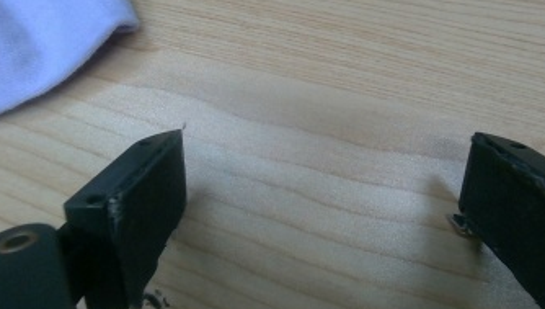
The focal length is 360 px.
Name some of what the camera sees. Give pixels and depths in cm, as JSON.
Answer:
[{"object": "sock", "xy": [17, 22], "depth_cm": 12.1}]

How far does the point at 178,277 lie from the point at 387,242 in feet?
0.18

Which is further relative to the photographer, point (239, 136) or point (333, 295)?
point (239, 136)

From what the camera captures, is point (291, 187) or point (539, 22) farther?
point (539, 22)

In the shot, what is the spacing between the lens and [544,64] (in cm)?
12.0

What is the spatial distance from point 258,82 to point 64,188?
68 millimetres

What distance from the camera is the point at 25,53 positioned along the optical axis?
11.9cm

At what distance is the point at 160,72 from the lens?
0.410 feet

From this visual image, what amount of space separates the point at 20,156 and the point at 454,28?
0.510ft

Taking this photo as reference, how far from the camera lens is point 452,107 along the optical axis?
114 mm

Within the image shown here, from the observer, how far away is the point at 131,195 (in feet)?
0.22

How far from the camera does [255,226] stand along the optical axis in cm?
10.0

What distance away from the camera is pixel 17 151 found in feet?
0.37

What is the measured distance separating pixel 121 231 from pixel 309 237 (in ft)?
0.17

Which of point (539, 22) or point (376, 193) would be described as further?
point (539, 22)

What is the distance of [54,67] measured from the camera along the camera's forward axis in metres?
0.12

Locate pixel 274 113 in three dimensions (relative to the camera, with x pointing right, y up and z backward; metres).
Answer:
(0.001, 0.013, -0.116)

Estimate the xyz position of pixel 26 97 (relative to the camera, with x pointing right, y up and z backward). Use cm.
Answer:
(-8.1, 1.9, -11.9)
